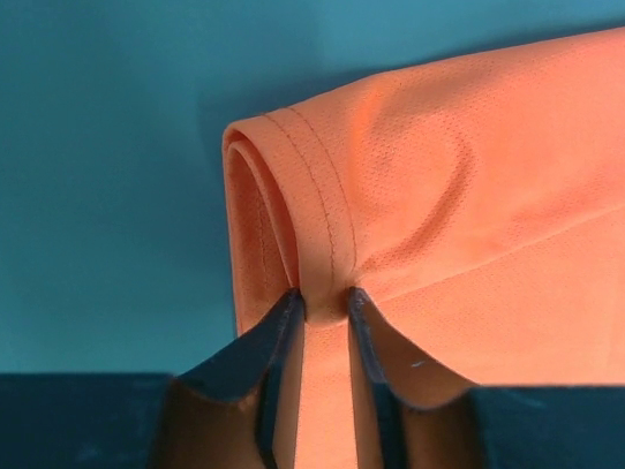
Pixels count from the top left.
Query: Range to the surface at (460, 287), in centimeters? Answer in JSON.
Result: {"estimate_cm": 16.9}
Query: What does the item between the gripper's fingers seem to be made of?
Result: It seems to be made of soft knitted fabric.
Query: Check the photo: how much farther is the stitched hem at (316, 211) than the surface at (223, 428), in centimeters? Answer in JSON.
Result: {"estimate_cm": 7.2}
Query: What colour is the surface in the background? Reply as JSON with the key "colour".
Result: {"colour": "teal"}
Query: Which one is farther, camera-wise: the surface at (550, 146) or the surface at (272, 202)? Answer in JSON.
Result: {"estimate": "surface at (550, 146)"}
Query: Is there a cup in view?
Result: No, there is no cup in view.
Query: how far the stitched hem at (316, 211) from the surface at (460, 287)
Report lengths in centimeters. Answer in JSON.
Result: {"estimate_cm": 7.9}
